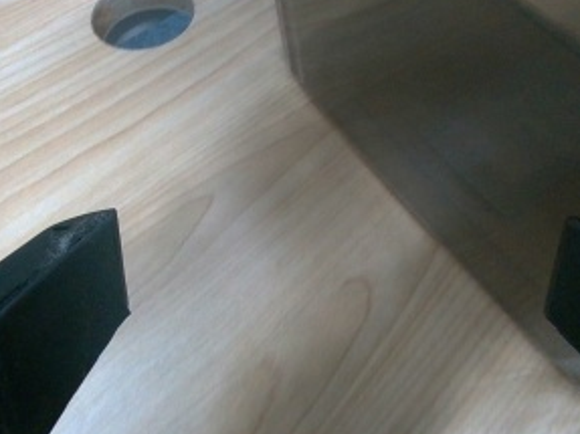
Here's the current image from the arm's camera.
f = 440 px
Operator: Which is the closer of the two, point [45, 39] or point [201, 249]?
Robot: Point [201, 249].
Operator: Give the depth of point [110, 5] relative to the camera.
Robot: Approx. 22.1 cm.
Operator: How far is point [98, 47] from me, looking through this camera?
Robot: Approx. 20.6 cm.
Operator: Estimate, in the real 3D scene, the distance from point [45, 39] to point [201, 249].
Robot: Approx. 13.7 cm.
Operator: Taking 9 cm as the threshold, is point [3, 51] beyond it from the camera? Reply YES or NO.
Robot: YES.
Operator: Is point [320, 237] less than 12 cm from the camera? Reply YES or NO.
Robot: NO.
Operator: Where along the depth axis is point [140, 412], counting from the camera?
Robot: Approx. 13.6 cm.
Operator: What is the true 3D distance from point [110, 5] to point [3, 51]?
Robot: Approx. 5.5 cm.
